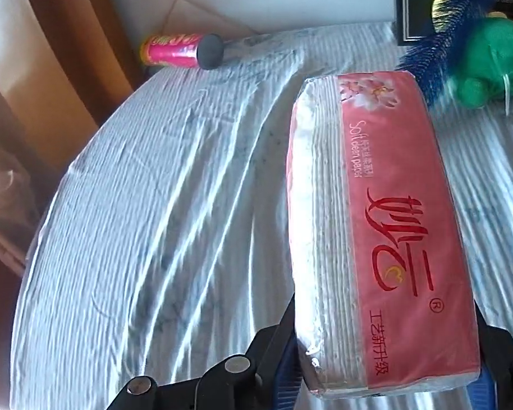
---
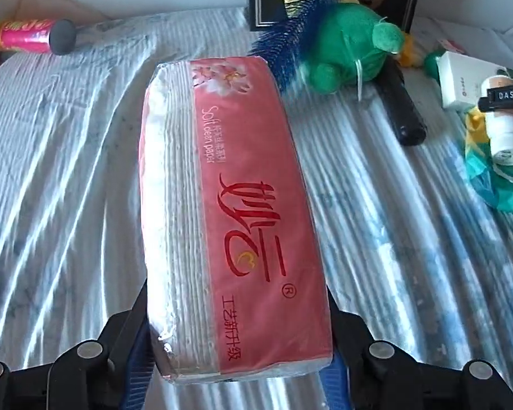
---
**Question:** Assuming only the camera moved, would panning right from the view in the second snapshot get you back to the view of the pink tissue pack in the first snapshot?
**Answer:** No.

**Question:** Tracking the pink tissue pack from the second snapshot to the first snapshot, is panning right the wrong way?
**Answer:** No.

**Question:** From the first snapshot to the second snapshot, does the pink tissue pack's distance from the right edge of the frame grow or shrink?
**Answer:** Grow.

